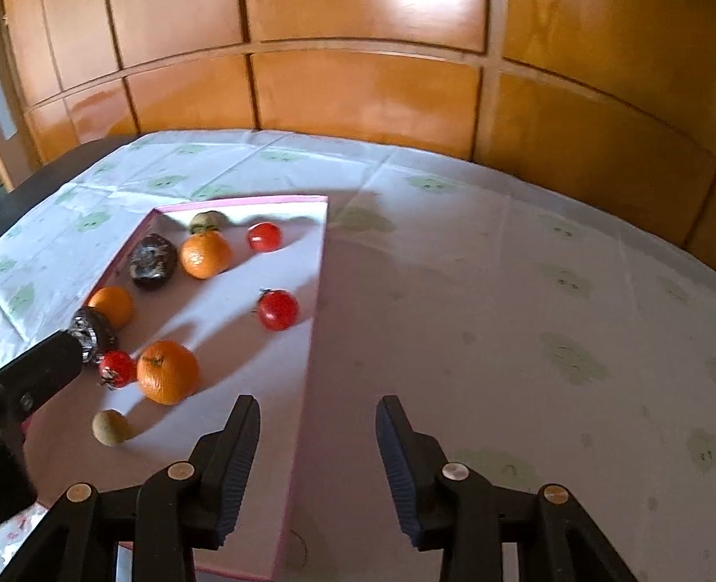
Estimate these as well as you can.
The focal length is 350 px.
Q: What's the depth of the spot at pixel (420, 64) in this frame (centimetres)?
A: The camera is 41.6 centimetres from the spot at pixel (420, 64).
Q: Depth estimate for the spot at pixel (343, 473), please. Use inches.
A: That's 7.0 inches.
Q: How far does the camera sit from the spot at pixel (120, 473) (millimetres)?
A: Estimated at 157 millimetres.
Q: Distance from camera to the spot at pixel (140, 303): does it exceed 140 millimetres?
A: yes
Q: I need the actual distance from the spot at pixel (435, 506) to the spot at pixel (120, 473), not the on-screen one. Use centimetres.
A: About 19.4 centimetres apart.
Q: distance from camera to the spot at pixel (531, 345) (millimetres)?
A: I'd say 251 millimetres.
